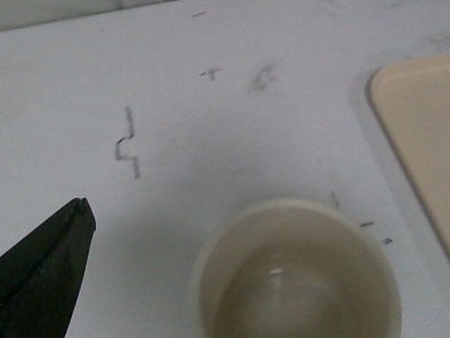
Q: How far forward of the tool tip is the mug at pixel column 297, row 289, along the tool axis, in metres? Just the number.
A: 0.116
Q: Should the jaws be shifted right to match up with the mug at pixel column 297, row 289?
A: Yes
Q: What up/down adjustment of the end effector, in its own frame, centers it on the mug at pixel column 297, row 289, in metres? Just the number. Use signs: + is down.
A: 0.178
